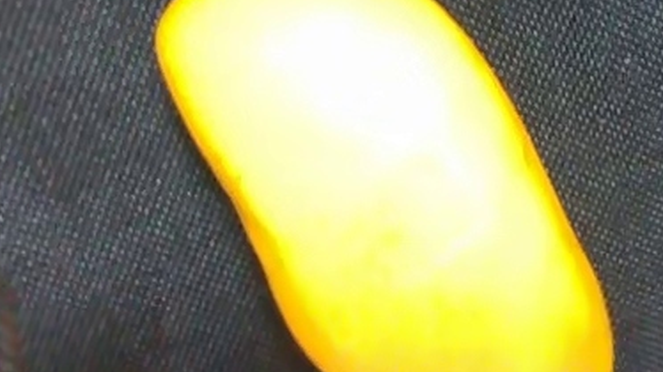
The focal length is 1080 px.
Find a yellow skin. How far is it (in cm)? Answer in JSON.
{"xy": [360, 135], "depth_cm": 19.0}
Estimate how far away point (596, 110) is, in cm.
25.0
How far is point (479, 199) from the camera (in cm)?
19.5
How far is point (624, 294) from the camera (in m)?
0.27
